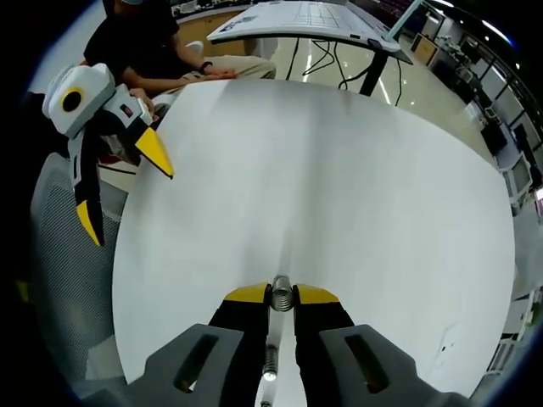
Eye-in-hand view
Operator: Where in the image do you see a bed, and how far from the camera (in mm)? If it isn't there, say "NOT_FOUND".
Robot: NOT_FOUND
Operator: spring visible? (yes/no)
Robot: Yes
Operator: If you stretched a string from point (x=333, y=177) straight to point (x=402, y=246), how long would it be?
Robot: Approx. 138 mm
